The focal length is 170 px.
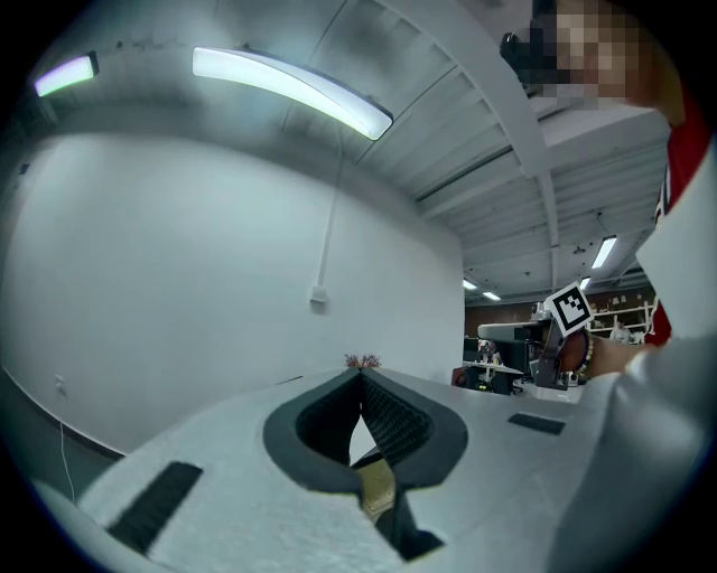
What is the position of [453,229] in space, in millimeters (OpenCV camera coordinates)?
(1443, -810, 2286)

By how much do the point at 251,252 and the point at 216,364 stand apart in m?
0.64

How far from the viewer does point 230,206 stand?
82.4 cm

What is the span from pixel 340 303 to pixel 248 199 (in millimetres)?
905

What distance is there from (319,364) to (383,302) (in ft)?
2.16

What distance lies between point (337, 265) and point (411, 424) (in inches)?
44.05

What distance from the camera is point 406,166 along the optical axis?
1393 millimetres

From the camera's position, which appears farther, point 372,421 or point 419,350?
point 419,350

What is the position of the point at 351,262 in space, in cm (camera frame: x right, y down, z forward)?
(-4.7, -15.3, 121.5)

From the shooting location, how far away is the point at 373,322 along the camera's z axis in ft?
4.04

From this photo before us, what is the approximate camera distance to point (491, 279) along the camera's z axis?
3942 millimetres

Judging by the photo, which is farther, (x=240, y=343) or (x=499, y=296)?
(x=499, y=296)

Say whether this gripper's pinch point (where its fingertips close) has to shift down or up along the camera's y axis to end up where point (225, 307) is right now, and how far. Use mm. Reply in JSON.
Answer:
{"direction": "down", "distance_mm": 73}

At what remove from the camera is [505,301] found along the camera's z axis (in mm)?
4264

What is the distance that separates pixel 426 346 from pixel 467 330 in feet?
14.85

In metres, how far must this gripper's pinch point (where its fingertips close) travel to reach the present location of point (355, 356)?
1.07

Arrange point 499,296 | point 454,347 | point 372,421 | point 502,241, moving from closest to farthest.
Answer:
point 372,421 < point 454,347 < point 502,241 < point 499,296

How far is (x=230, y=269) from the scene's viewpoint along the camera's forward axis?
2.605 ft

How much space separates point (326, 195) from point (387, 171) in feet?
2.48

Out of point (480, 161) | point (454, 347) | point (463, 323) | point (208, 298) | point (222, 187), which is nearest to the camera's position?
point (208, 298)

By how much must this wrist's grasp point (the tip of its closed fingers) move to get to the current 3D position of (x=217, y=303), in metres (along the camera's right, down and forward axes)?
(-0.743, 0.055, 0.625)

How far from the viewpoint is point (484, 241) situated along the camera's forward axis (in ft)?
7.84

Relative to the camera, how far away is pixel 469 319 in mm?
4908

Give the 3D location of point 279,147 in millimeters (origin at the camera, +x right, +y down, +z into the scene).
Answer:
(-612, -1073, 1038)

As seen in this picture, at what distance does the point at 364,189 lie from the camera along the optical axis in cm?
142.0

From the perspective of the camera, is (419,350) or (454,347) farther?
(454,347)

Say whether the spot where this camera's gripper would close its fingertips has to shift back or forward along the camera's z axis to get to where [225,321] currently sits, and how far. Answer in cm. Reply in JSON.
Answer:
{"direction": "forward", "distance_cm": 63.2}
